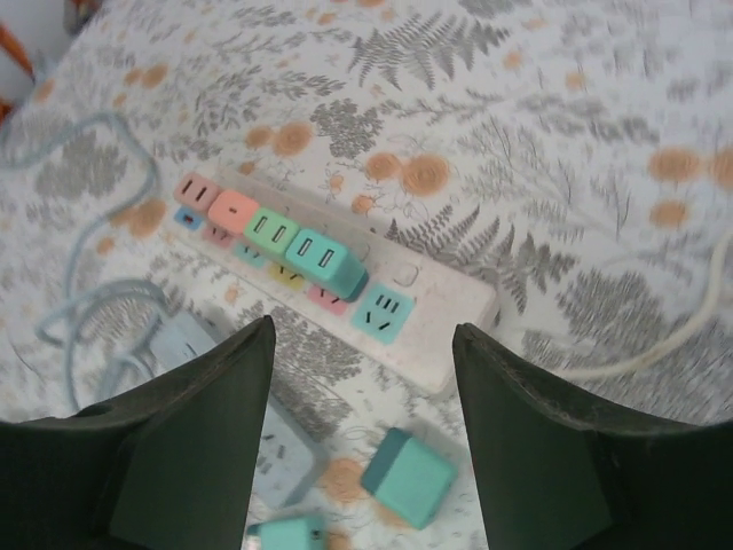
In this wrist-cam shot, is the teal plug at (406,476) on the left or the right side of the fingers?
right
To center the gripper on the white socket strip at (449,298), go left or right?
right
Tell me how much farther the gripper must advance to line up with the white socket strip at (449,298). Answer in millimetres. A rough figure will do.
94
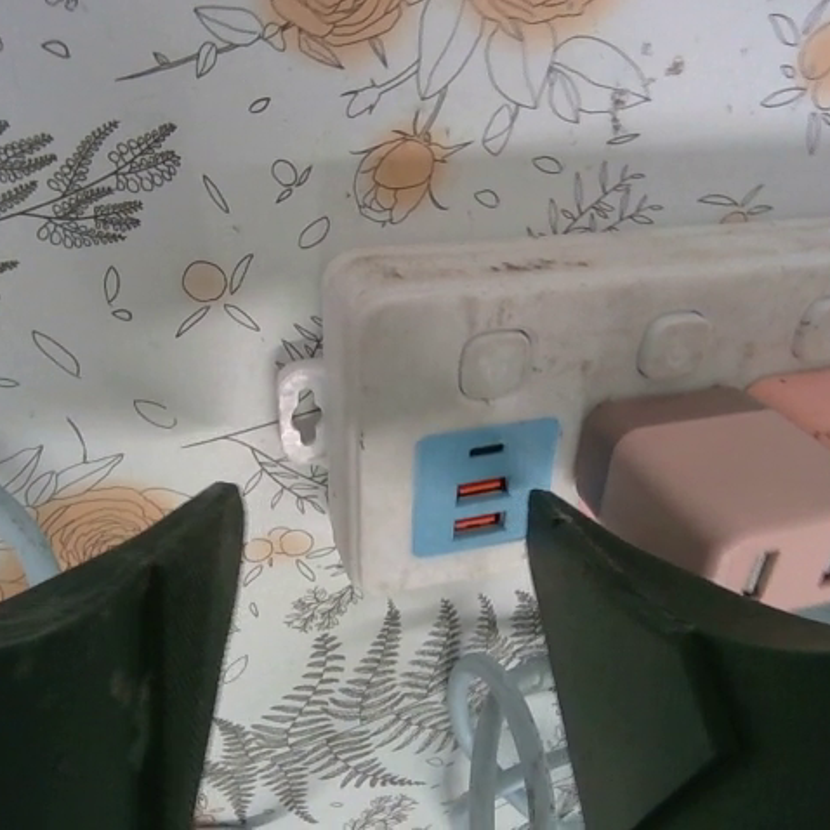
In this wrist-cam shot, is the white power strip at (455,339) on the left or the right side of the fingers?
right
Tell me how much farther the gripper must advance to line up with the white power strip at (455,339). Answer in millimetres. A rough figure will do.
16
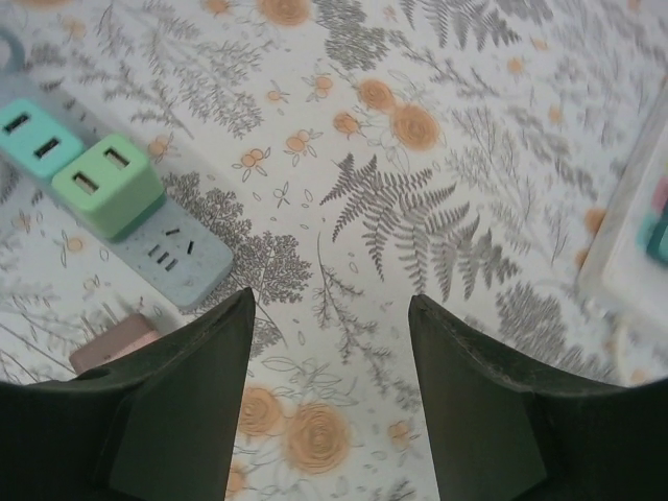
In this wrist-cam shot, is the teal USB plug at (36,143) on the left or the right side of the fingers?
left
Tell me how much farther the gripper must advance to line up with the brown USB plug at (133,333). Answer in millimetres. A rough figure will do.
22
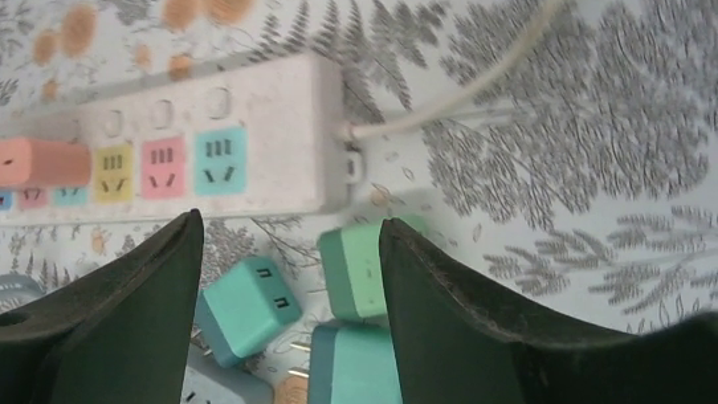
In this wrist-cam shot, is the teal two-port plug at (248,307) on the left or the right side of the fingers?
left
Tell me how much farther the gripper must advance to line up with the white power strip at (239,142). Answer in millimetres. A rough figure will do.
99
